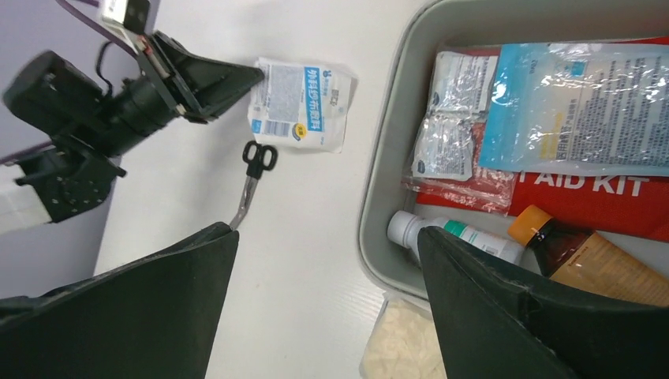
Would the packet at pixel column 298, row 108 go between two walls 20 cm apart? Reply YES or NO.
YES
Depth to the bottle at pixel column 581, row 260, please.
20.8 cm
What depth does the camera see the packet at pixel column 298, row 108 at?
39.1 cm
